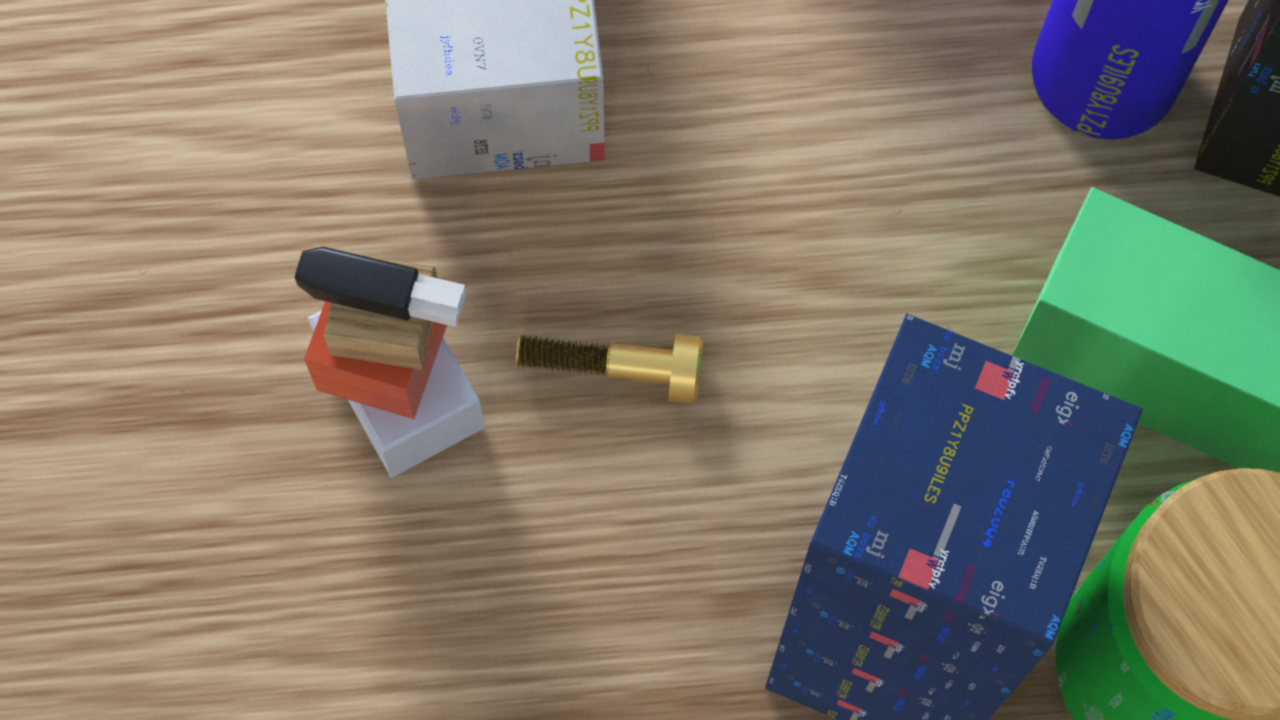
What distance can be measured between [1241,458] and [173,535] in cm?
36.0

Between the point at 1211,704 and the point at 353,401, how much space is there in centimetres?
29.2

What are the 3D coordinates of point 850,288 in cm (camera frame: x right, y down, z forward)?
(7.3, -2.5, 84.3)

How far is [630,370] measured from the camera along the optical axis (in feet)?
2.679

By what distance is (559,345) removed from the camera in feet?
2.692

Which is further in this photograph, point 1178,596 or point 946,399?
point 1178,596

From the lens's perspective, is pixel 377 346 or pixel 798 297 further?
pixel 798 297

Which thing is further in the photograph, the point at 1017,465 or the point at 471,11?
the point at 471,11

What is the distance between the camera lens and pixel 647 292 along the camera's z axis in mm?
842

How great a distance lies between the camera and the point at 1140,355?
77.4 cm

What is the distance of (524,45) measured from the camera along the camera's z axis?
2.603 ft

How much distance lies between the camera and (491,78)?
79.0 centimetres

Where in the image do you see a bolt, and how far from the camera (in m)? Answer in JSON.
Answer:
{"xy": [621, 361], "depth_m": 0.816}

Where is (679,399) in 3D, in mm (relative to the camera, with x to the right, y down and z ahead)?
(13, 13, 817)

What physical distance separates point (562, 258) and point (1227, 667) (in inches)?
11.00

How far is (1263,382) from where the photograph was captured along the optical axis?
30.05 inches

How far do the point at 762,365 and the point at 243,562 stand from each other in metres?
0.188

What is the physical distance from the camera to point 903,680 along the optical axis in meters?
0.703
